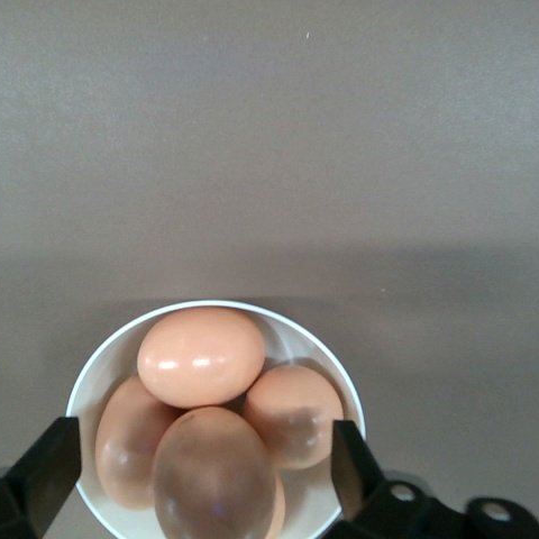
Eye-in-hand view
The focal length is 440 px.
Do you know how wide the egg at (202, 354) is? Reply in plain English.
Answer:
The egg at (202, 354) is roughly 5.1 cm across.
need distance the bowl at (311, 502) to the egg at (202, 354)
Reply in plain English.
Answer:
The estimated distance from the egg at (202, 354) to the bowl at (311, 502) is 8.6 cm.
